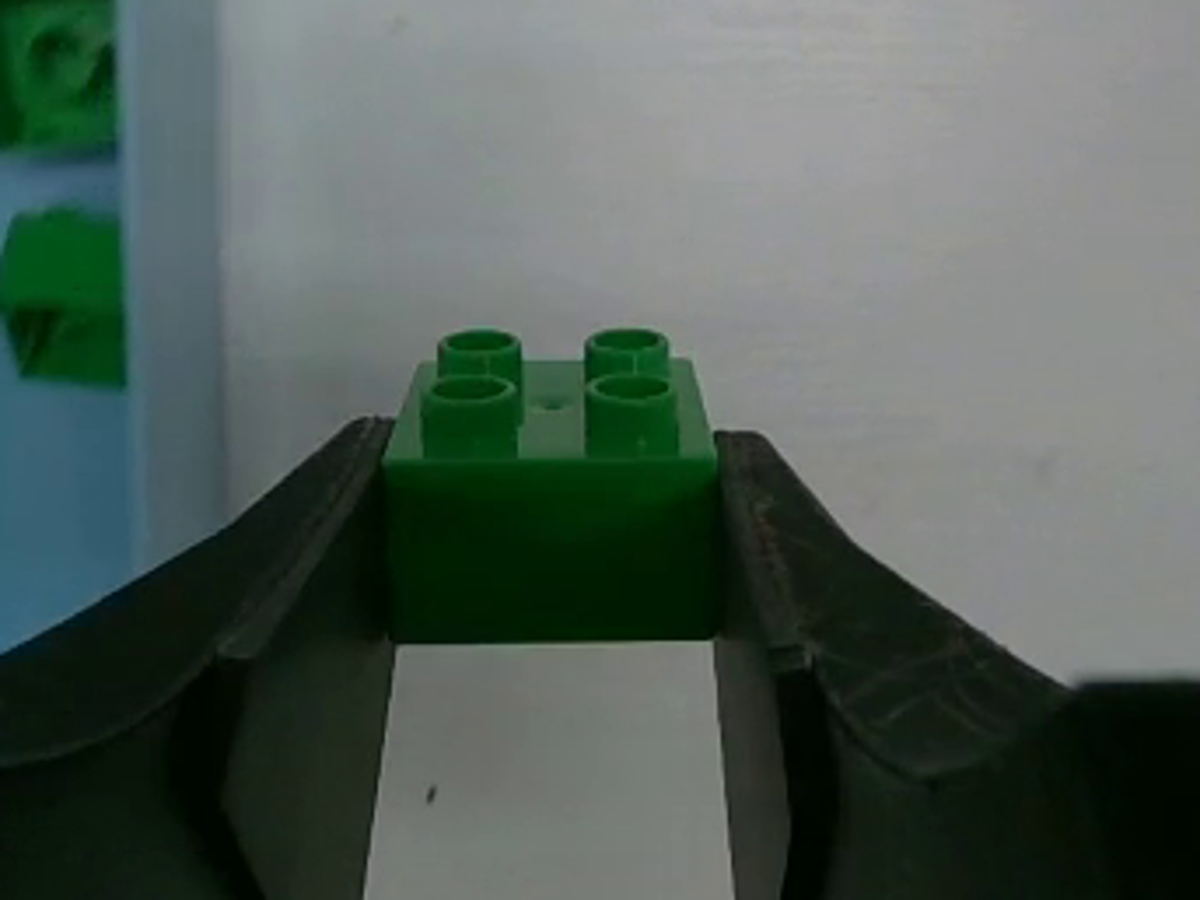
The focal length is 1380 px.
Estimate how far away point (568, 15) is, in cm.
28.3
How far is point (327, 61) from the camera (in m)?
0.28
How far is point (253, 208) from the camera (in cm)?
28.7
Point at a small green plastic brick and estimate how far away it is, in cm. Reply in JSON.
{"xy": [551, 485], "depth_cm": 12.7}
